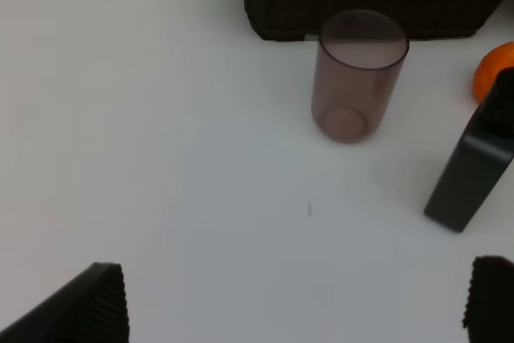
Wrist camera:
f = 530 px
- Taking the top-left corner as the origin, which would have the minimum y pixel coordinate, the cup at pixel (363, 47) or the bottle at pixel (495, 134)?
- The cup.
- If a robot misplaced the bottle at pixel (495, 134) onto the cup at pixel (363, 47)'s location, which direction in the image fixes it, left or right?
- Right.
